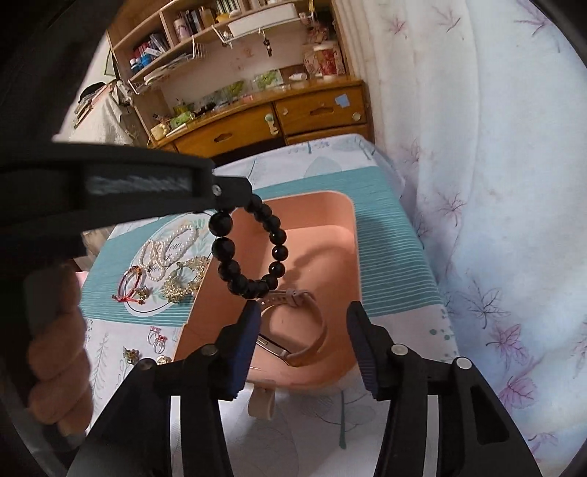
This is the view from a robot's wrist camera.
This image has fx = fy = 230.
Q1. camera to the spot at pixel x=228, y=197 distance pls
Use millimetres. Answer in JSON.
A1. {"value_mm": 125}

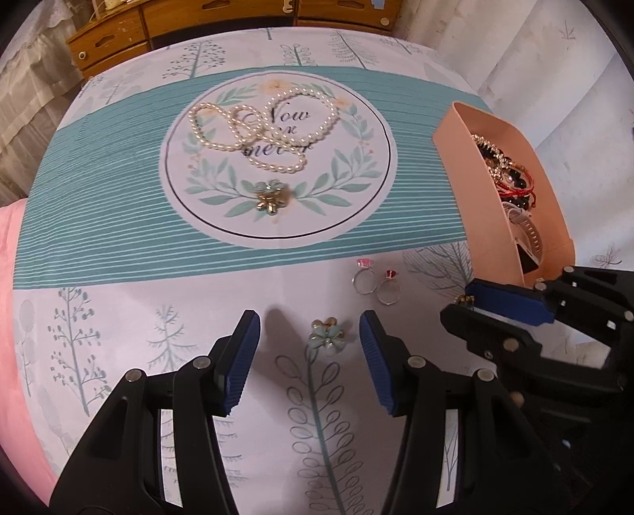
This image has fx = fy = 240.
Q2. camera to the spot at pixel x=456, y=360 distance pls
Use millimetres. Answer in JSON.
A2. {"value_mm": 143}

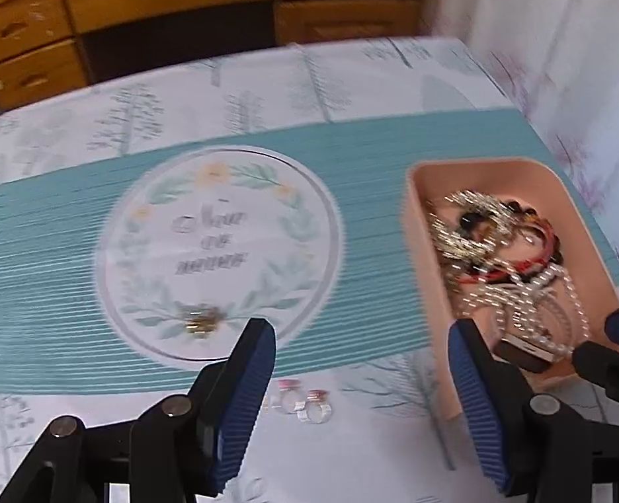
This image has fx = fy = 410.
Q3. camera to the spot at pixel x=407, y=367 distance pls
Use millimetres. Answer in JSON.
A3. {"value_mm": 259}

